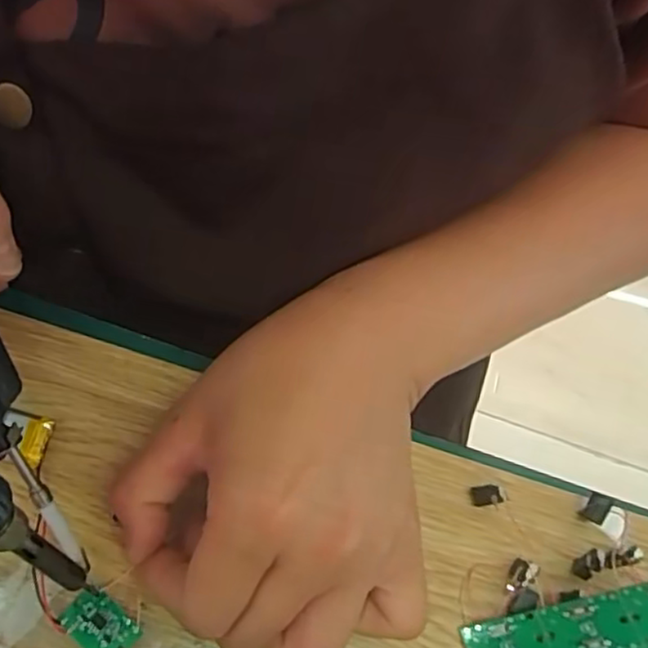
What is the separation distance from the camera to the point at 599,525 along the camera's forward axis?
0.26 meters

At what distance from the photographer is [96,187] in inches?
10.08

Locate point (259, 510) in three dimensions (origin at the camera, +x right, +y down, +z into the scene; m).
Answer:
(-0.019, 0.053, 0.180)

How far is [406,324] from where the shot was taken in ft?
0.80

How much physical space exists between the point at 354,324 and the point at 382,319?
0.041ft

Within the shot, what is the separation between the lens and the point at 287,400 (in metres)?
0.20

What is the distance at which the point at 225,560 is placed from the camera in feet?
0.59

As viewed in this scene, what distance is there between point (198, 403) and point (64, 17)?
144 mm

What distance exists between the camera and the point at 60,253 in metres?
0.28

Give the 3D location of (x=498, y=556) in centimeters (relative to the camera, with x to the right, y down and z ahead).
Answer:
(6.2, 8.7, 25.4)

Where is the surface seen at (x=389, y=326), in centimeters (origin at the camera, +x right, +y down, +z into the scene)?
(2.0, 0.2, 23.6)

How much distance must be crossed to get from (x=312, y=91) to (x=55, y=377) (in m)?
0.14

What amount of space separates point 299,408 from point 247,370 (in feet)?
0.08

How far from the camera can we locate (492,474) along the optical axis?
0.27 meters

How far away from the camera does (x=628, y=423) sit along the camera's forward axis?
1282 millimetres

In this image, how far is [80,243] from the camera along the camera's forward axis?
276 mm

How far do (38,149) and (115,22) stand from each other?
5.6 cm

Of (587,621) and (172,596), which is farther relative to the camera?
(587,621)

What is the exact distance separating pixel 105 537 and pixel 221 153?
147mm
